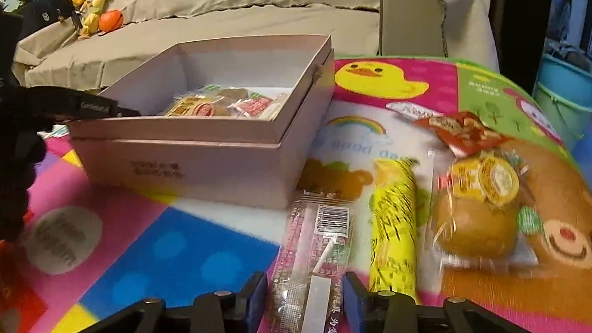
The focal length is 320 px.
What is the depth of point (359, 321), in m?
0.092
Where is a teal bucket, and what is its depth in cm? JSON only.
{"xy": [569, 118], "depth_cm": 94.2}
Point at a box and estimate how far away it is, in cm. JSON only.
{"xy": [245, 161], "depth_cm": 19.0}
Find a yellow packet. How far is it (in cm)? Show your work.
Location: (395, 229)
Edges: (373, 230), (417, 230)
Size in the image = 417 - 373 = 44 px
True size ~ 2.6 cm
Distance from the camera = focal length * true size / size in the image = 320 * 2.6 / 44 = 18.9 cm
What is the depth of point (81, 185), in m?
0.246
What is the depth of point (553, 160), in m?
0.242
